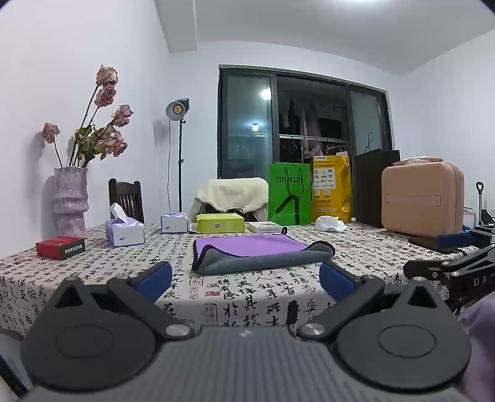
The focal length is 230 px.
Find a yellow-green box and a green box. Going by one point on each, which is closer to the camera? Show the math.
Yellow-green box: pixel (208, 222), depth ≈ 80.4 cm
Green box: pixel (289, 180), depth ≈ 97.0 cm
Compare the depths: 80.4 < 97.0
Closer: yellow-green box
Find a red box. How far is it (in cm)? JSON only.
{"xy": [61, 247], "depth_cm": 39.9}
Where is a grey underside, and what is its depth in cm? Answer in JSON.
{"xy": [215, 263], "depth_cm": 41.6}
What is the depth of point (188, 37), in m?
1.965
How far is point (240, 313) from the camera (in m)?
0.301
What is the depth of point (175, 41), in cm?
198.6
